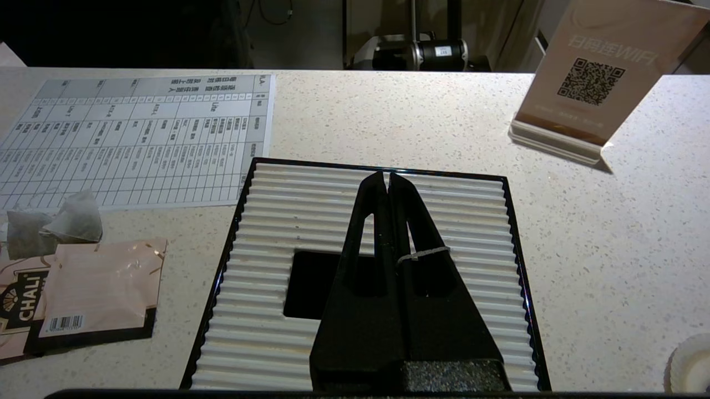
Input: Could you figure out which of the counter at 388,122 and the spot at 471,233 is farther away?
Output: the counter
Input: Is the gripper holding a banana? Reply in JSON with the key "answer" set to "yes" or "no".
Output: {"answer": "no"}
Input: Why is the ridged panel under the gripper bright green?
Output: The ridged panel isn't green; it is whitish with a black border.
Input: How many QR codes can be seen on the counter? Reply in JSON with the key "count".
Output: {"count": 1}
